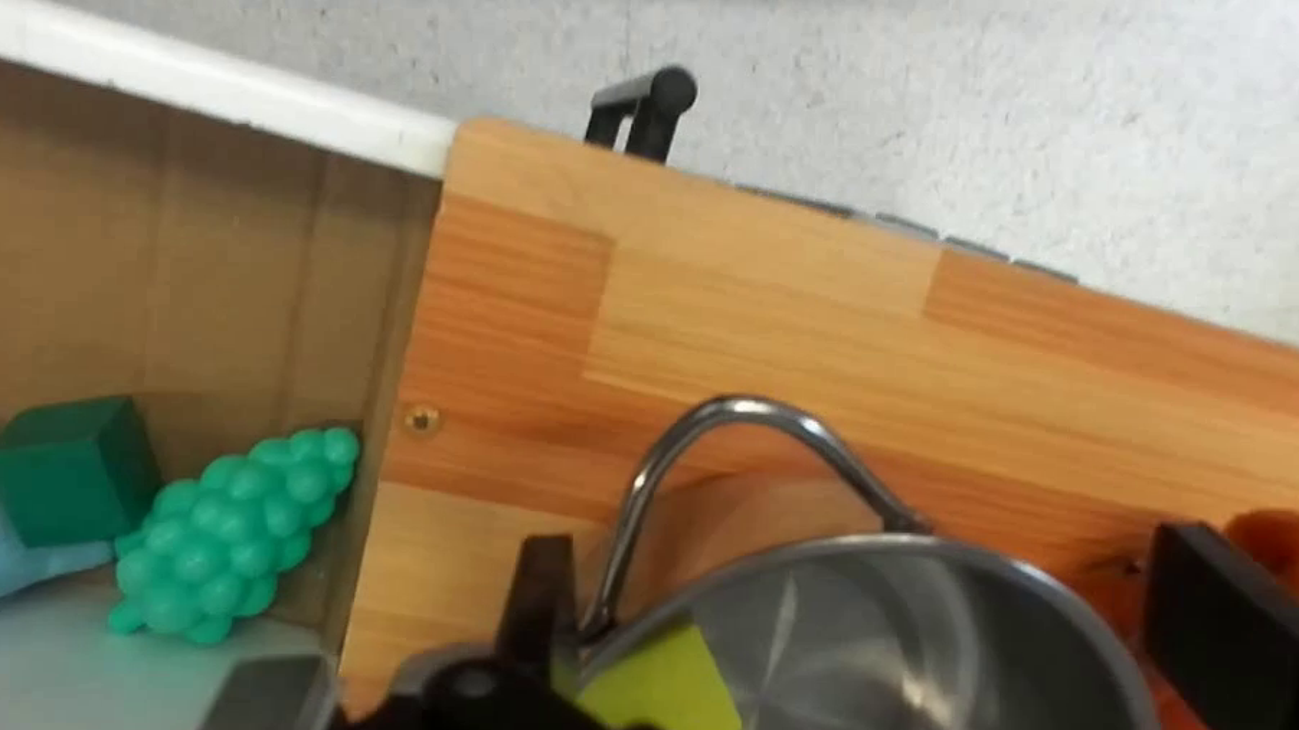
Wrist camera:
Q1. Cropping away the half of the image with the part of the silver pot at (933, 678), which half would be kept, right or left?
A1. Left

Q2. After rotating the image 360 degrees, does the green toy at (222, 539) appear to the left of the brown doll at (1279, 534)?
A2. Yes

